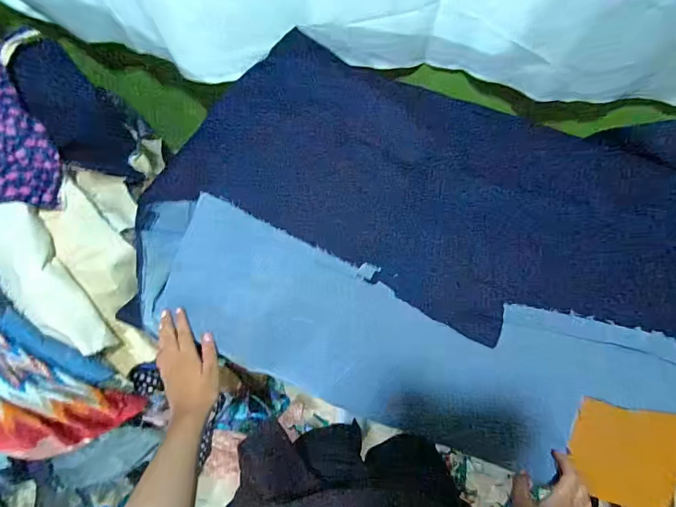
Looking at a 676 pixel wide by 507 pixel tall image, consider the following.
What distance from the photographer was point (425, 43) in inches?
28.31

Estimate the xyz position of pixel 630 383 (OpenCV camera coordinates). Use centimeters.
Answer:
(40.6, 17.9, 56.8)

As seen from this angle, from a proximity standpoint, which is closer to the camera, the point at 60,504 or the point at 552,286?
the point at 552,286

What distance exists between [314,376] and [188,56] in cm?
62.0

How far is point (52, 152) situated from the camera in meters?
0.663

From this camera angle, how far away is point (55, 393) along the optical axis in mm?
690

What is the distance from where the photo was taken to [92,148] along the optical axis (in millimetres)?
784

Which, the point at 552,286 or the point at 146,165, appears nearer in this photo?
the point at 552,286

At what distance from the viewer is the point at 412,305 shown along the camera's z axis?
582 mm

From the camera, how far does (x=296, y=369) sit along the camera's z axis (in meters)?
0.589

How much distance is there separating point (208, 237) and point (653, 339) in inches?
25.39

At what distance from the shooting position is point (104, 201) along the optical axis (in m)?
0.721

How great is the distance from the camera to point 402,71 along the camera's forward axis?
78.0 centimetres

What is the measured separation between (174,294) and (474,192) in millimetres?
473

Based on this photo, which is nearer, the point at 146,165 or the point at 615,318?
the point at 615,318

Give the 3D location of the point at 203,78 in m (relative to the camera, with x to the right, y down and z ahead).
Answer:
(-0.264, -0.343, 0.779)

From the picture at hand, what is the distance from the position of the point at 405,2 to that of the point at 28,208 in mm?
675

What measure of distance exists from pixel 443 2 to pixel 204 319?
0.607 meters

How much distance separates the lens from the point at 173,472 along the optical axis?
0.437 m

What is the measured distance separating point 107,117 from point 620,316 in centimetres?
98.4

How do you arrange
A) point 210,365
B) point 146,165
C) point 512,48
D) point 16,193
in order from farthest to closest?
point 146,165, point 512,48, point 16,193, point 210,365

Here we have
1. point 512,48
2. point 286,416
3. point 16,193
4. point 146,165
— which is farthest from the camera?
point 286,416

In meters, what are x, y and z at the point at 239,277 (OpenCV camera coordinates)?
(-0.146, 0.035, 0.597)
